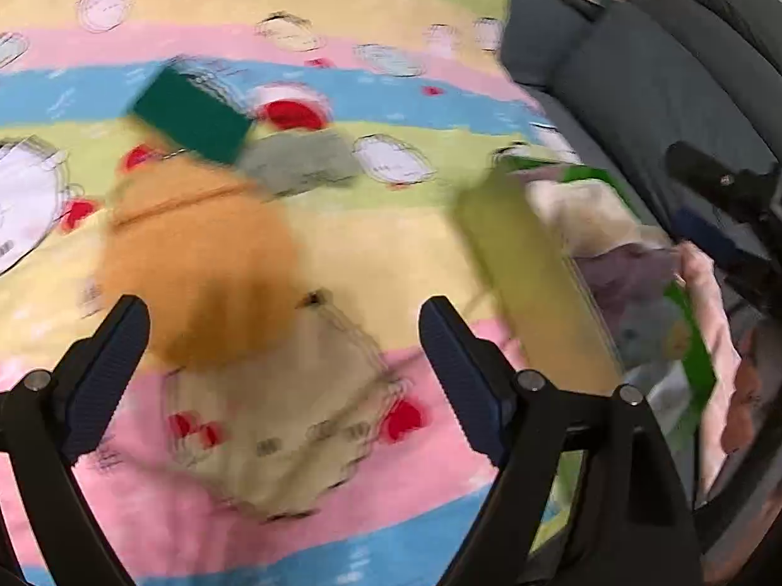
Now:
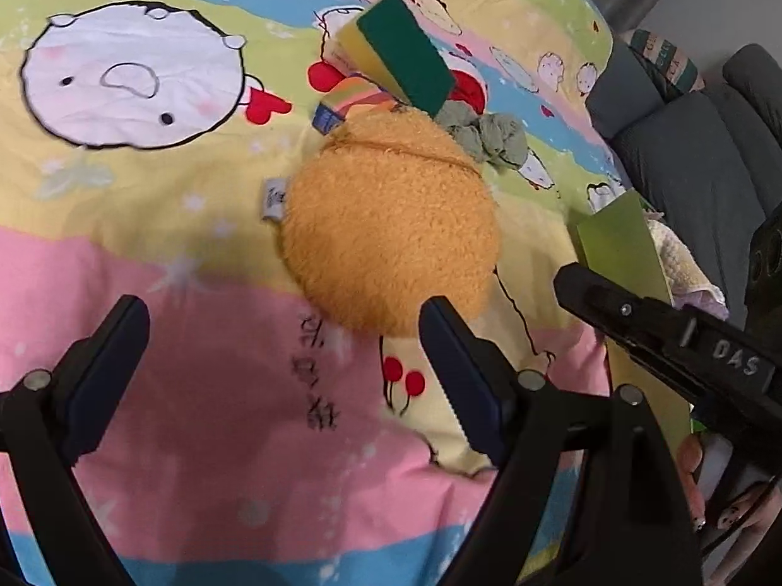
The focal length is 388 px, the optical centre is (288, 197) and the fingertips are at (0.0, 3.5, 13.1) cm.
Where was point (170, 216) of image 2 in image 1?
[4, 328]
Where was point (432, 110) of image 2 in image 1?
[228, 158]
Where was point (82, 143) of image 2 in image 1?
out of view
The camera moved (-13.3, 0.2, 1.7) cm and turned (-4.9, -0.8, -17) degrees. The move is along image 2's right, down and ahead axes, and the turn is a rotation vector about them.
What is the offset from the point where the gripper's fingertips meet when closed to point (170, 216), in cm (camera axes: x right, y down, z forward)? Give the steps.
Match in image 1: (4, 328)
Lens distortion: too large to triangulate
Estimated depth ~ 17.4 cm
Right of the camera ~ -5.5 cm
Down from the camera ~ 0.8 cm
From the fingertips = (right, down, depth) - fingertips = (-5.5, 0.8, 17.4) - (0.0, 3.5, 13.1) = (-5.5, -2.7, 4.3) cm
Between the fingers? no
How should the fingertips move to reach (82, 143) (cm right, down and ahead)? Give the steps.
Match in image 1: out of view, so can't triangulate
Estimated depth ~ 17.7 cm
Right of the camera ~ -10.5 cm
Down from the camera ~ -2.8 cm
From the fingertips = (right, down, depth) - fingertips = (-10.5, -2.8, 17.7) - (0.0, 3.5, 13.1) = (-10.5, -6.3, 4.6) cm
Between the fingers? no
